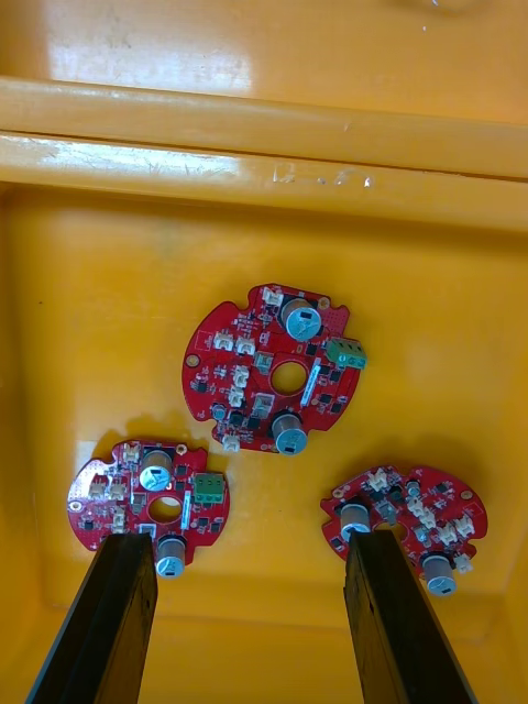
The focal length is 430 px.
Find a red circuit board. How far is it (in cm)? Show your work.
Location: (94, 502)
Opposite edges: (71, 487), (228, 509)
Apparent size = √((228 - 71)² + (509 - 487)²) = 159 px
Actual size ≈ 9.0 cm
Distance = focal length × actual size / apparent size = 430 × 9.0 / 159 = 24.3 cm
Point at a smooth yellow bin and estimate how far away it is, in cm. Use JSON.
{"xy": [156, 169], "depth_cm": 14.0}
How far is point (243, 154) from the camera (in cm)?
13.8
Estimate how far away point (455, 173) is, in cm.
13.8
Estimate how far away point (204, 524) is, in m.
0.257
